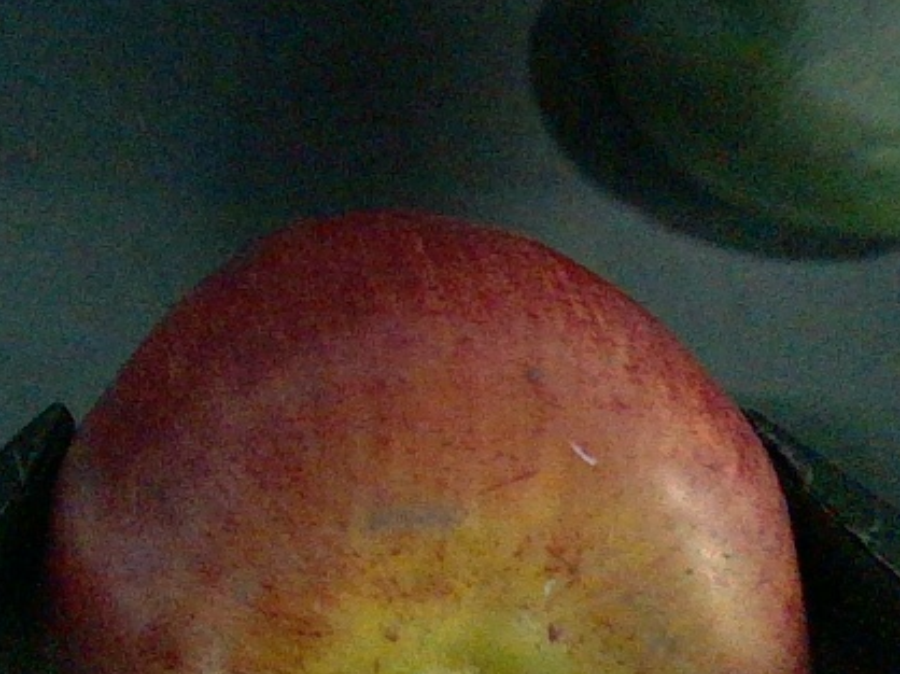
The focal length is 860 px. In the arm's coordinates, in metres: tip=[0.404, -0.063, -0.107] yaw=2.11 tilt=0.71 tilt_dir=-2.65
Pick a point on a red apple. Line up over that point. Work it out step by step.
Red apple: pixel (429, 476)
Going straight down, the gripper lands at: (399, 441)
Offset right in the picture ≈ -0.003 m
Offset up in the picture ≈ -0.002 m
Picture right, in the arm's axes = (cos(yaw), sin(yaw)) = (cos(2.11), sin(2.11)) = (-0.513, 0.858)
Picture up, in the arm's axes = (-sin(yaw), cos(yaw)) = (-0.858, -0.513)
Move = offset right × picture right + offset up × picture up = -0.003 × (-0.513, 0.858) + (-0.002) × (-0.858, -0.513) = (0.003, -0.002) m
New position = tip + move = (0.404, -0.063) + (0.003, -0.002) = (0.407, -0.065) m
Length of the move = √(0.003² + (-0.002)²) = 0.004 m
Lined up before moving (within 0.02 m)? 0.004 < 0.02, so yes
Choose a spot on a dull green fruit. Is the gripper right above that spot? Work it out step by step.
Dull green fruit: pixel (817, 69)
Going straight down, the gripper lands at: (399, 441)
Offset right in the picture ≈ 0.087 m
Offset up in the picture ≈ 0.069 m
Picture right, in the arm's axes = (cos(yaw), sin(yaw)) = (cos(2.11), sin(2.11)) = (-0.513, 0.858)
Picture up, in the arm's axes = (-sin(yaw), cos(yaw)) = (-0.858, -0.513)
Move = offset right × picture right + offset up × picture up = 0.087 × (-0.513, 0.858) + 0.069 × (-0.858, -0.513) = (-0.104, 0.039) m
New position = tip + move = (0.404, -0.063) + (-0.104, 0.039) = (0.300, -0.024) m
Length of the move = √((-0.104)² + 0.039²) = 0.111 m
Lined up (within 0.02 m)? 0.111 ≥ 0.02, so no
